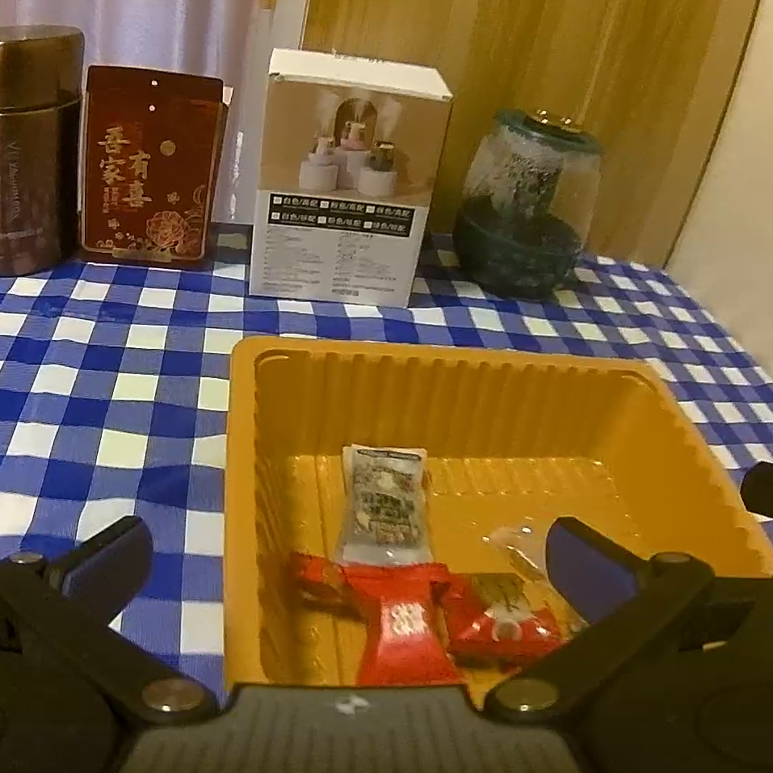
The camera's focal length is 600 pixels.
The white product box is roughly 131 mm across.
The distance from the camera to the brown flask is 371 mm.
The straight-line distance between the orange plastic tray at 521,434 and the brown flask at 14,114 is 431 mm.
